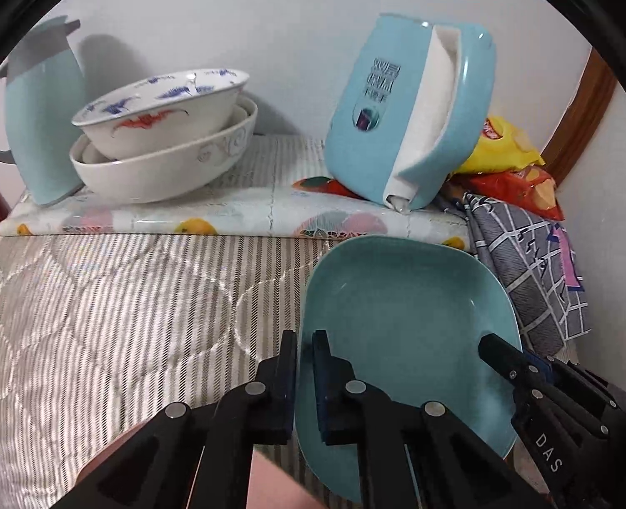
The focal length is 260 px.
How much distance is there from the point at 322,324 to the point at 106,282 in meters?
0.182

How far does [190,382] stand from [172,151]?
0.158 meters

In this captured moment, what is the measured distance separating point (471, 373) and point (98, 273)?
0.307 m

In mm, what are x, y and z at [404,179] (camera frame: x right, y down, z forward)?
(82, -69, 214)

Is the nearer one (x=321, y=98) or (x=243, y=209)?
(x=243, y=209)

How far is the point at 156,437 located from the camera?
0.047m

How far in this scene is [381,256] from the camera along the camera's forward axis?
161 millimetres

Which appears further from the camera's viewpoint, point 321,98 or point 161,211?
point 321,98

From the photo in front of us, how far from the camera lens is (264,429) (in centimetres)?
6.1

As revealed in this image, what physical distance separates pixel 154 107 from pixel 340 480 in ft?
0.797

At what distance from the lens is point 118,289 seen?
0.165 meters

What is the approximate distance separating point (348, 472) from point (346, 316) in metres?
0.091

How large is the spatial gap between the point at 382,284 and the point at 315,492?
0.150 meters

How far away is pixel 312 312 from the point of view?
0.445 feet

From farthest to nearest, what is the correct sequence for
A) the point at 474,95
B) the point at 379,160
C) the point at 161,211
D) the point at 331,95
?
the point at 331,95, the point at 379,160, the point at 161,211, the point at 474,95

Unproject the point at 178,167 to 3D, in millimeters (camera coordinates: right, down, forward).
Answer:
(-97, -66, 162)

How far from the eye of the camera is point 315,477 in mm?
119

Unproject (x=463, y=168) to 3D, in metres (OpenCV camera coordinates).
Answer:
(0.194, -0.114, 0.276)

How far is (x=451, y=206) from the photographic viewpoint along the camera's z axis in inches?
10.85

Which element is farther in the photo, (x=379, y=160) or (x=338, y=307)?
(x=379, y=160)

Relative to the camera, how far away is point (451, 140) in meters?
0.142

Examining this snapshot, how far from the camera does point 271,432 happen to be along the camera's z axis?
61 mm

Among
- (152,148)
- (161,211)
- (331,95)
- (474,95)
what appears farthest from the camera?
(331,95)
